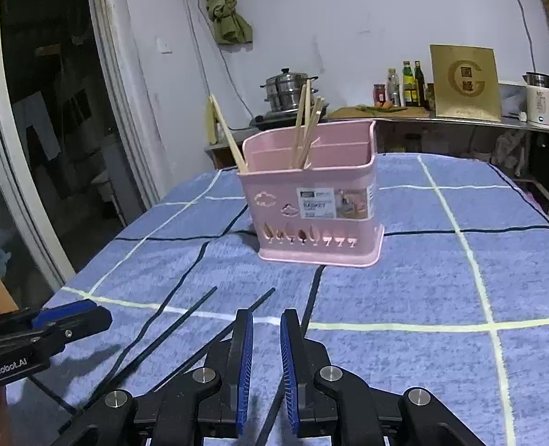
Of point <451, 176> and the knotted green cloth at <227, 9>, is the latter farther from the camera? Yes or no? yes
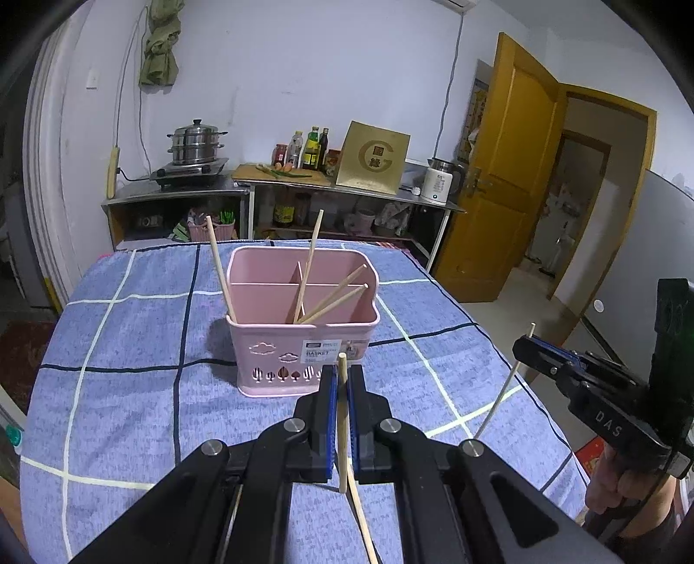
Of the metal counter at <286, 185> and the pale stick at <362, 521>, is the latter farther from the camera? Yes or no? no
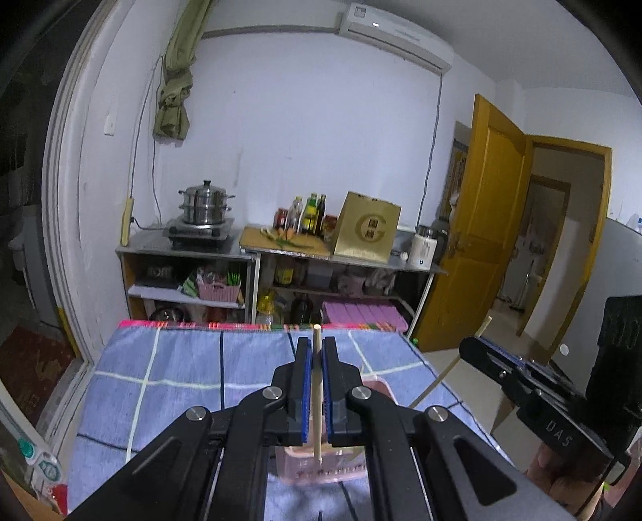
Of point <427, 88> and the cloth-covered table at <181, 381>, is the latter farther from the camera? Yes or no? no
